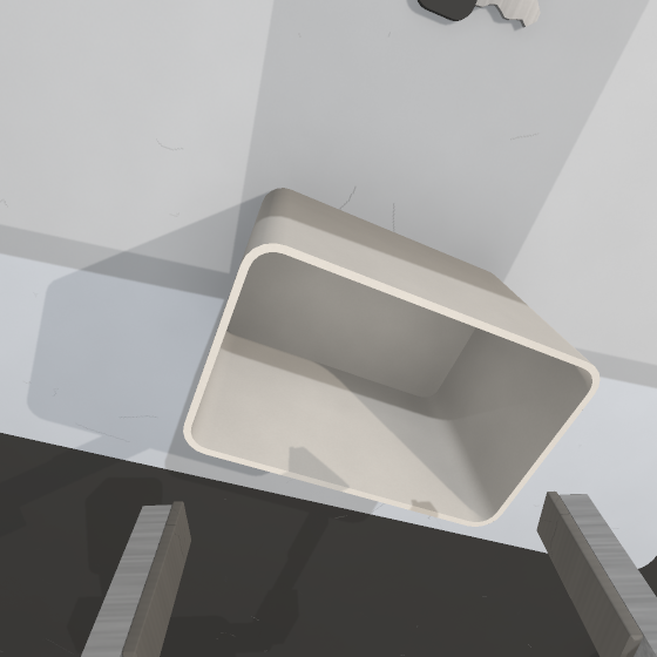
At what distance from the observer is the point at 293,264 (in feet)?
0.674

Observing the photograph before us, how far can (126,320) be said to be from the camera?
0.216 metres

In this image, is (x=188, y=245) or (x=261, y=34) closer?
(x=261, y=34)

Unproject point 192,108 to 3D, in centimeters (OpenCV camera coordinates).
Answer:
(-5.1, -8.3, 17.9)

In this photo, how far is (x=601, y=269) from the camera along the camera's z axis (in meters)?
0.218

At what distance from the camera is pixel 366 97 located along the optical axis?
0.181 meters

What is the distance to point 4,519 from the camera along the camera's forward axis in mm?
265

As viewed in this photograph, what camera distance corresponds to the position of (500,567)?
307 millimetres

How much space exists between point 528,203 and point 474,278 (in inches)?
1.85

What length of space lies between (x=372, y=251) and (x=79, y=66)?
4.99 inches

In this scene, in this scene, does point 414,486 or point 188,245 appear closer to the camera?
point 414,486

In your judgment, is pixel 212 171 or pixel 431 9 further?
pixel 212 171

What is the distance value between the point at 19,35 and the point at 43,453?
191 millimetres

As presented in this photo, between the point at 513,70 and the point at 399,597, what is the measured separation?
31.0cm

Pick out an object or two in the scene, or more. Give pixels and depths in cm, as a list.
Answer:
- bin (383, 368): 23.2 cm

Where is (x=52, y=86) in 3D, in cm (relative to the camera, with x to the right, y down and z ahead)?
(-10.1, -8.9, 17.3)

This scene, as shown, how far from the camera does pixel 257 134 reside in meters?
0.185

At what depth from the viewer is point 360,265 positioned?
0.438 feet
